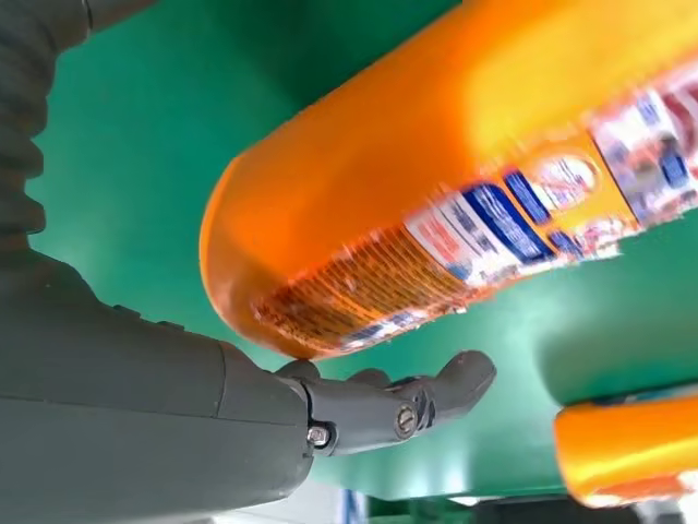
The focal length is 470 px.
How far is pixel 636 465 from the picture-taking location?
0.34 m

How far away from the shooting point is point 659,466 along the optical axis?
32.8 centimetres

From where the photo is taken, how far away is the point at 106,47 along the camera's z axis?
169 mm

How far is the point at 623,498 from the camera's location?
1.165 ft

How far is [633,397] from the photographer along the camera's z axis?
0.36 meters

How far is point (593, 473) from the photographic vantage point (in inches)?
13.94
